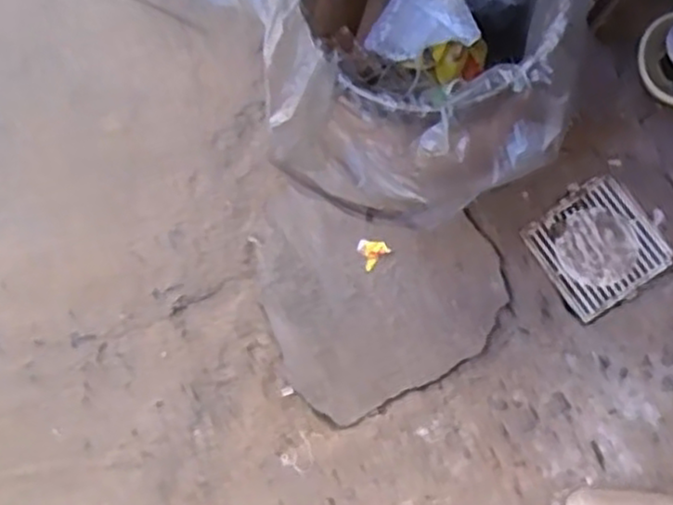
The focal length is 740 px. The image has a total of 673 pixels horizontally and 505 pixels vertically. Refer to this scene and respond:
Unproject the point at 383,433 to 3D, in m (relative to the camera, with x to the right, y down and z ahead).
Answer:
(0.070, 0.267, 1.094)

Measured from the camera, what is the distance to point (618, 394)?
1043mm

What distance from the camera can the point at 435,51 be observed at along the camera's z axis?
0.925 metres

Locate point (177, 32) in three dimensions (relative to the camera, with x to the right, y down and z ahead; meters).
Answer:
(-0.263, -0.366, 1.242)

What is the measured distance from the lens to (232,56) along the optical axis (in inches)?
48.40

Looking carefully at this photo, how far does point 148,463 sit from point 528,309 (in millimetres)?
624

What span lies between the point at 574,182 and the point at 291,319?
487 millimetres

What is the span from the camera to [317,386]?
113.4cm

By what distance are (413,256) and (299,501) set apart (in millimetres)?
401

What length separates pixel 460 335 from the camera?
1109 mm

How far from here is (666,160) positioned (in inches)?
43.38

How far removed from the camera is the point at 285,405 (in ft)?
3.733

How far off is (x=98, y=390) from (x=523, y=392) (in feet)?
2.134

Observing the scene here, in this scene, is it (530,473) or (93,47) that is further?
(93,47)

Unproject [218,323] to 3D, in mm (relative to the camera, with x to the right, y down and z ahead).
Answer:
(-184, 111, 1168)

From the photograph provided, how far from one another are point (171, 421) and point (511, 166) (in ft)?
2.190

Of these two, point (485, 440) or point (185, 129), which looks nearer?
point (485, 440)

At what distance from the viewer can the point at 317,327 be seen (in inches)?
44.97

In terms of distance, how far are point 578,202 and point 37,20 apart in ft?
3.021

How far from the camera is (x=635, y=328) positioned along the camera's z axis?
1068mm

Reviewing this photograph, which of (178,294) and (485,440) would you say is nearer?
(485,440)
